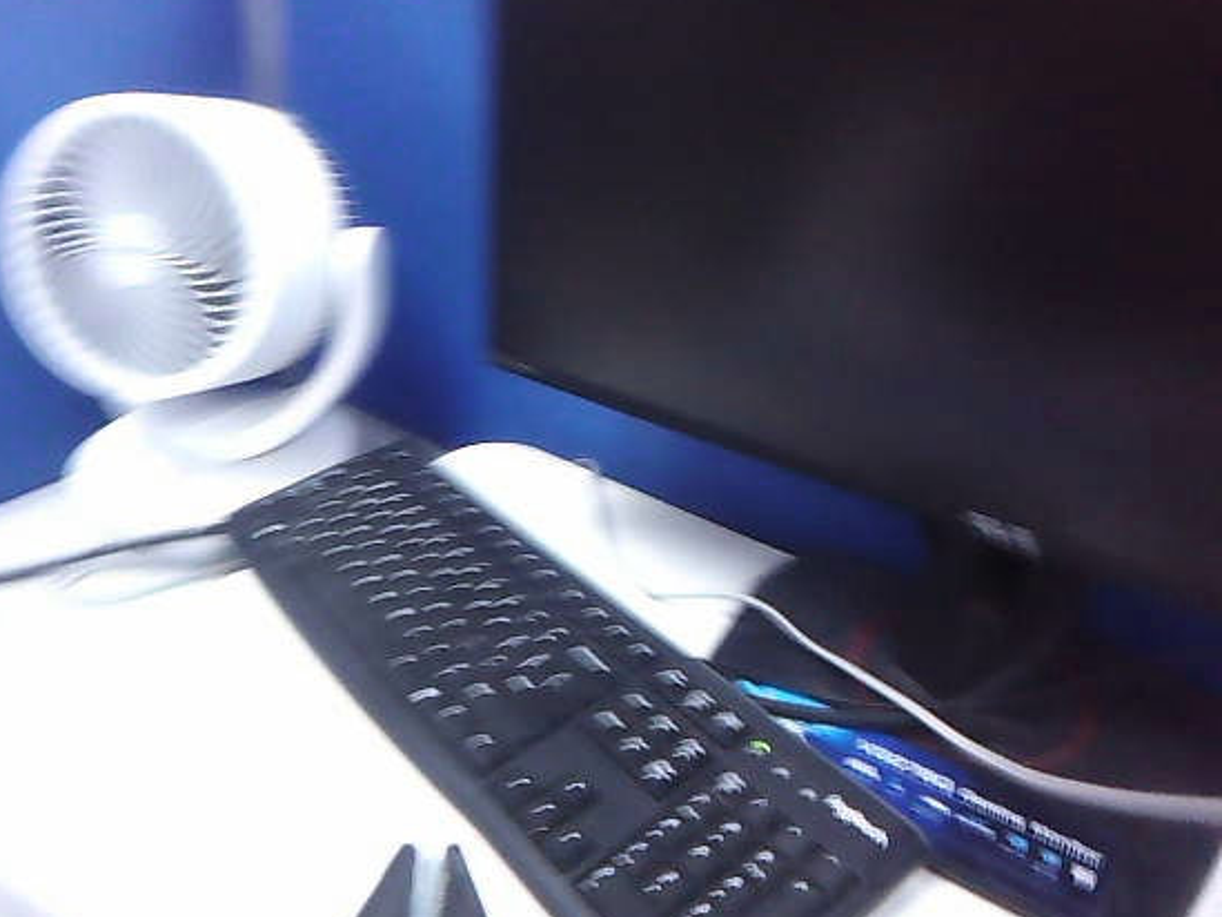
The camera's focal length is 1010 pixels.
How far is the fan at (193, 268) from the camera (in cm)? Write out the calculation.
Physical size ~ 26.1 cm
Edge pixels: (128, 93), (262, 452)
Size in the image = sqrt((262 - 128)**2 + (452 - 93)**2) = 383 px
Distance from the camera = focal length * physical size / size in the image = 1010 * 26.1 / 383 = 68.8 cm
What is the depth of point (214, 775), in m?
0.503
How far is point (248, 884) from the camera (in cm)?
44.8
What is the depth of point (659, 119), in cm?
48.6
